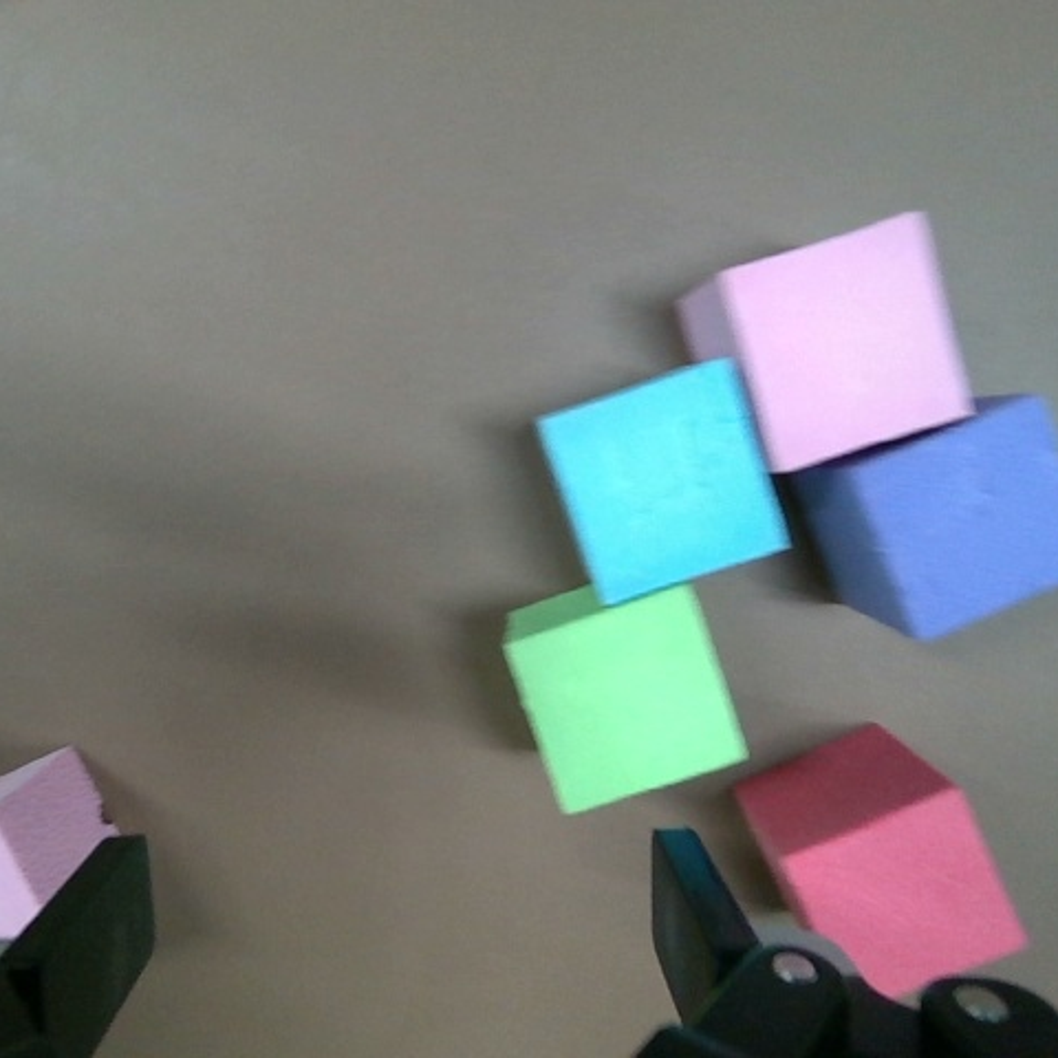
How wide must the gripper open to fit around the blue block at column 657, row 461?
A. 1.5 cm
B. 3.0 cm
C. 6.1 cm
C. 6.1 cm
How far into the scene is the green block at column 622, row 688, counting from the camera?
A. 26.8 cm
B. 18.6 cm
A. 26.8 cm
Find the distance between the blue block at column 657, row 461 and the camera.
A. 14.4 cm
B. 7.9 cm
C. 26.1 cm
C. 26.1 cm
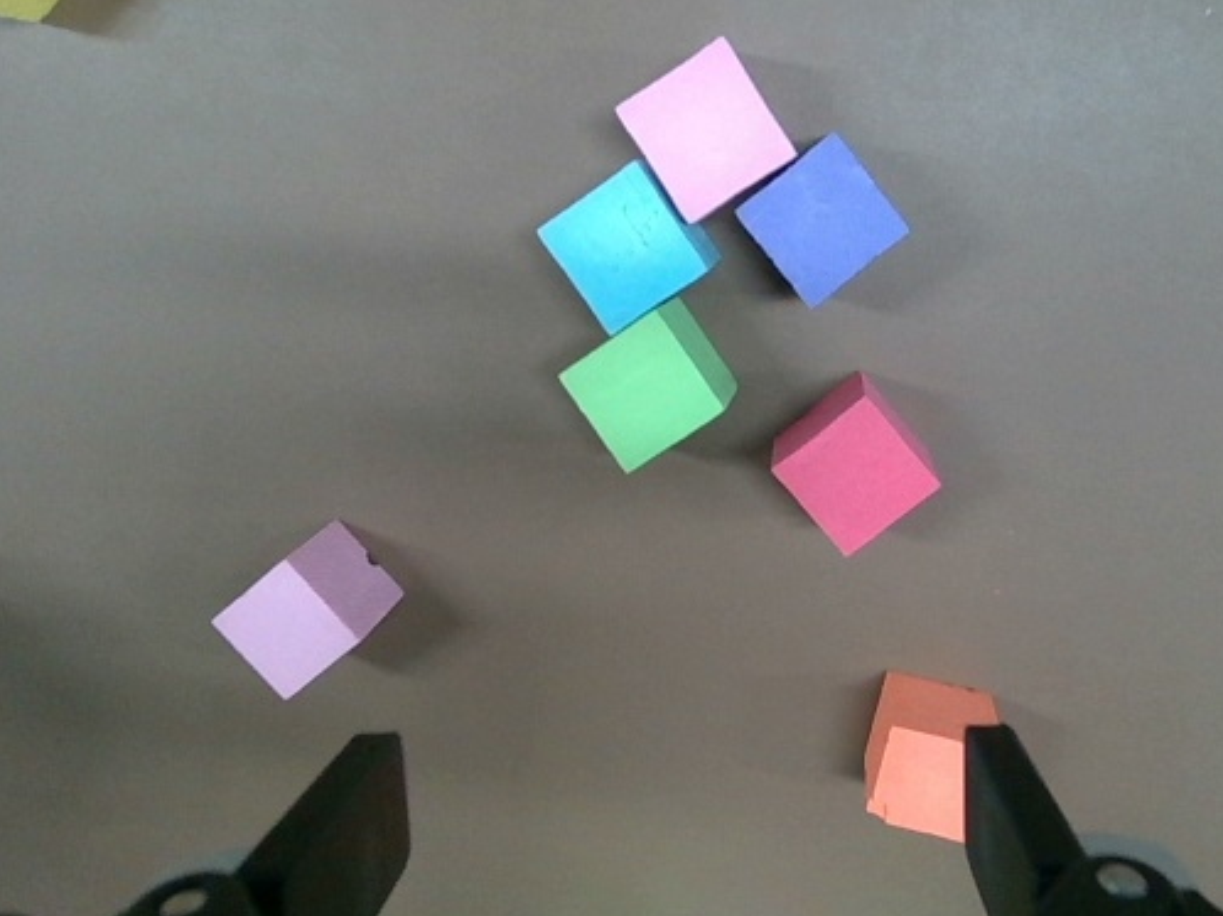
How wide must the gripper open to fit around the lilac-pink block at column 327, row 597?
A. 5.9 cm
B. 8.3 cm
A. 5.9 cm
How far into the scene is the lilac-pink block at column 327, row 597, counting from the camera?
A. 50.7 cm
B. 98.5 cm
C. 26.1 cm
A. 50.7 cm
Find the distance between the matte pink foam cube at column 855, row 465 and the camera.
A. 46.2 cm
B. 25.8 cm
A. 46.2 cm
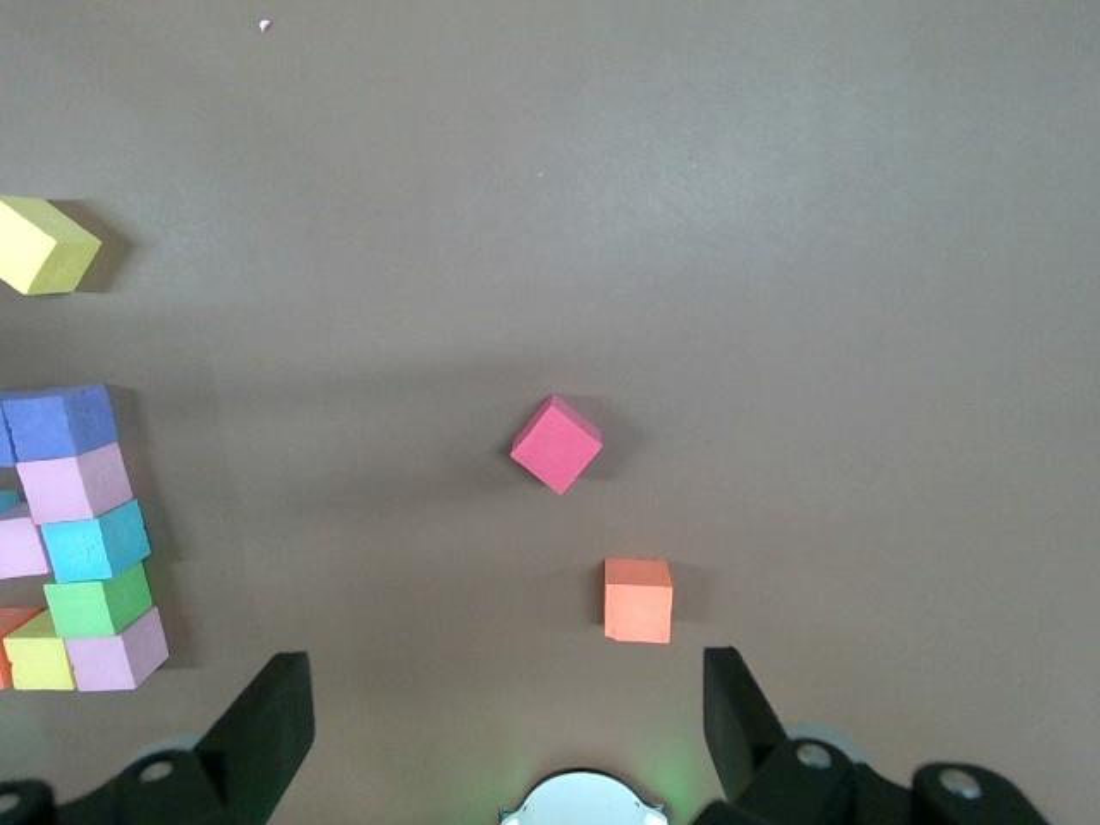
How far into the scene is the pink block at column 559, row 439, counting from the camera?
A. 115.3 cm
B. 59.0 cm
B. 59.0 cm
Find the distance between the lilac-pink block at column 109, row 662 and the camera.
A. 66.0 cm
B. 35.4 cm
A. 66.0 cm
